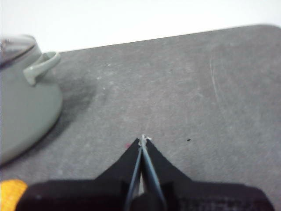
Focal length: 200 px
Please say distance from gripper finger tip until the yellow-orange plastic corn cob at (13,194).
15.6 centimetres in a straight line.

